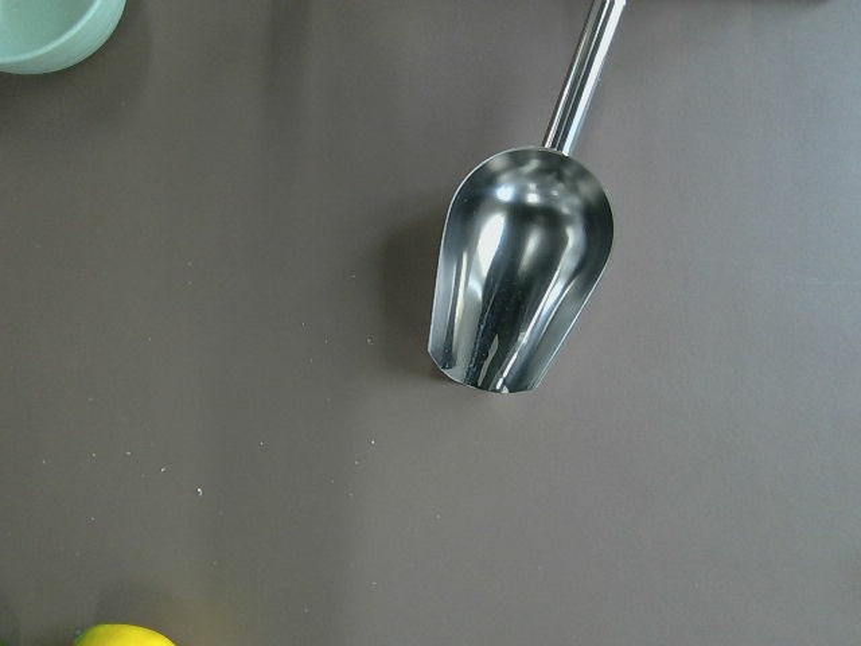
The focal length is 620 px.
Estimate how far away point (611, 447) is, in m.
0.386
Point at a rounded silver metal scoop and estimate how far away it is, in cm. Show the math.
Location: (528, 236)
Endpoints: (464, 180), (609, 204)
Size in the image = √((609 - 464)² + (204 - 180)²) = 147 px
Physical size ≈ 8.3 cm
Depth = focal length × physical size / size in the image = 620 × 8.3 / 147 = 35.0 cm
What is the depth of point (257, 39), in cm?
40.6
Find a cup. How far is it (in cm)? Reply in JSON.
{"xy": [31, 23], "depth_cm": 39.6}
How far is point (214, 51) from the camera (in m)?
0.406
